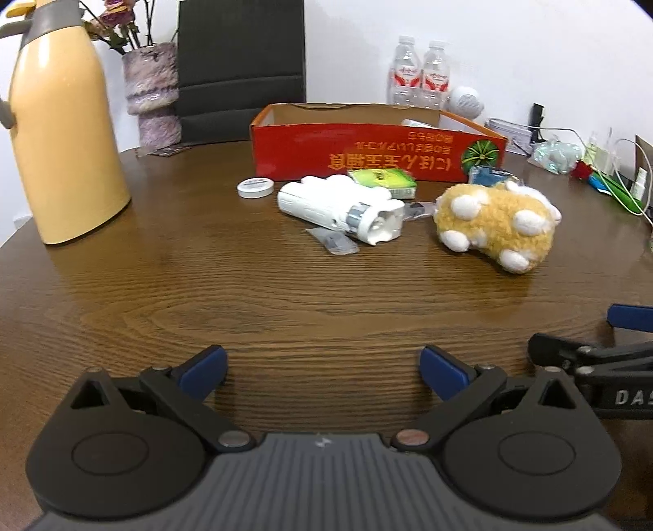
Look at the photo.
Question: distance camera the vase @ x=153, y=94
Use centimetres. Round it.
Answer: 46 centimetres, roughly.

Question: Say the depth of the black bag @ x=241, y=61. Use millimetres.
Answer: It's roughly 442 millimetres from the lens.

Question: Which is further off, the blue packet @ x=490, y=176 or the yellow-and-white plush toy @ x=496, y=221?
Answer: The blue packet.

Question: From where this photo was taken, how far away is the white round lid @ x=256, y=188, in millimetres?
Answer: Around 312 millimetres.

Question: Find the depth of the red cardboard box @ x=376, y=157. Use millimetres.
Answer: Its depth is about 336 millimetres.

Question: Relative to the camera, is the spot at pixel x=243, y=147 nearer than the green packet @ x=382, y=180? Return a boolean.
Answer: False

